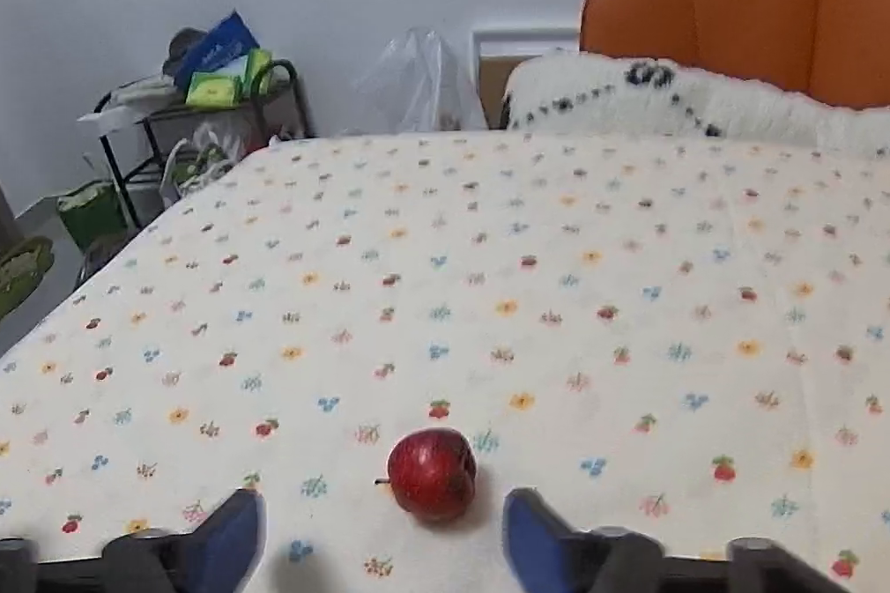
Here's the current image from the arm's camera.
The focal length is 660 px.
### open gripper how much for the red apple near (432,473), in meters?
0.02 meters

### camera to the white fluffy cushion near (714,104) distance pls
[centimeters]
51 centimeters

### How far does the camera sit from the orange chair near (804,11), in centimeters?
50 centimeters

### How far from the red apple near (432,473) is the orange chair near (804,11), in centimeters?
65 centimeters

